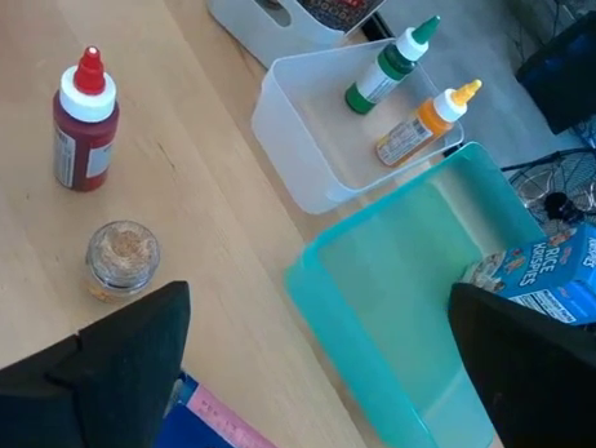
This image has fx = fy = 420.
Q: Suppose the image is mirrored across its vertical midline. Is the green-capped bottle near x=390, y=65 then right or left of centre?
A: left
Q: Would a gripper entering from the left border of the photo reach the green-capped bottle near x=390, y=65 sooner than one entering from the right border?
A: no
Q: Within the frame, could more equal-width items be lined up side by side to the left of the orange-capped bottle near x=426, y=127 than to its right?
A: yes
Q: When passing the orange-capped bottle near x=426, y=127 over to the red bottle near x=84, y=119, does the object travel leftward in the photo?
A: yes
